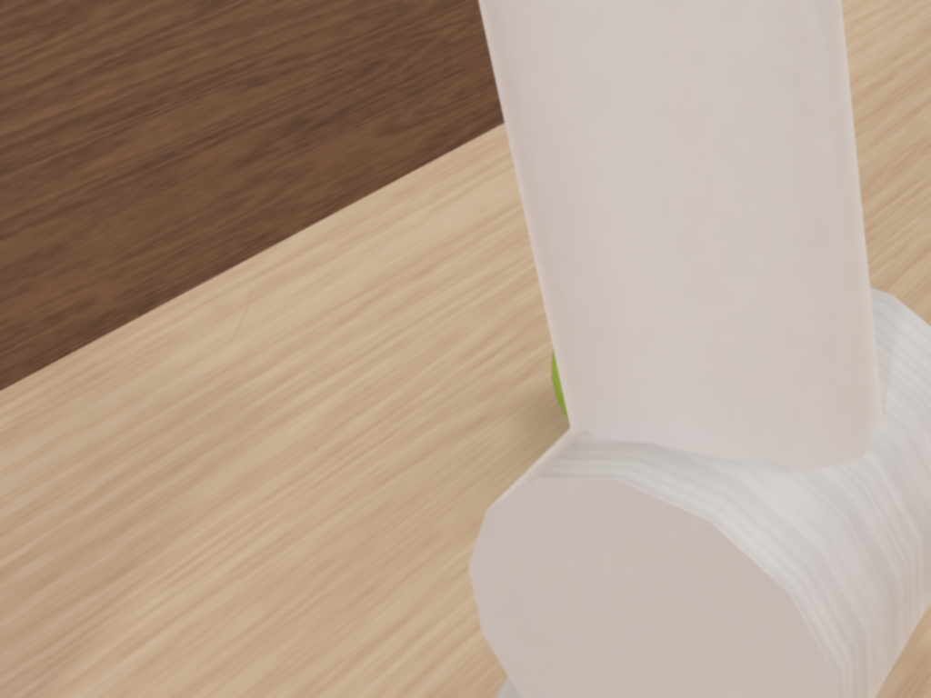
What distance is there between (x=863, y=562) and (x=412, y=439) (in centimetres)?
23.1

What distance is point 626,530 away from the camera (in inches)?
8.71

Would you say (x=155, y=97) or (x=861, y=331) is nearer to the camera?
(x=861, y=331)

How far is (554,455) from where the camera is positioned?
0.238 m

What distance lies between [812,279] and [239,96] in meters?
0.689

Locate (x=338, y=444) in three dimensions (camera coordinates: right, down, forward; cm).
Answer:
(-4.0, 3.0, 43.4)

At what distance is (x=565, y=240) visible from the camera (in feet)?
0.710

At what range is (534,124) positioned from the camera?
20.9 cm

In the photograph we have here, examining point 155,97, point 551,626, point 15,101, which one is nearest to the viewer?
point 551,626

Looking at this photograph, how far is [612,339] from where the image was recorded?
219 millimetres

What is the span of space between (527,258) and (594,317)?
30.9 centimetres

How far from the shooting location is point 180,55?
80.6 centimetres

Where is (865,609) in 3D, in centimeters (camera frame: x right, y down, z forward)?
(6.4, 4.2, 21.9)

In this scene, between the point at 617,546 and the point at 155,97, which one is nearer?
the point at 617,546

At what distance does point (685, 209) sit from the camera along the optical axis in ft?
0.664

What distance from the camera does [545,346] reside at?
0.480 meters

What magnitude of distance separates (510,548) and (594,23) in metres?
0.095

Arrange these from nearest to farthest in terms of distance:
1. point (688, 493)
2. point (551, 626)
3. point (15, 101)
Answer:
point (688, 493) < point (551, 626) < point (15, 101)

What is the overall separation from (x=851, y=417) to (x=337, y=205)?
77.3cm

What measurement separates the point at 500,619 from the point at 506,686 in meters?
0.069

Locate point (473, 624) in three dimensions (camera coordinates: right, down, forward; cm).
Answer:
(0.2, 7.5, 37.4)

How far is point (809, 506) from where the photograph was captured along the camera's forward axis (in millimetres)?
219
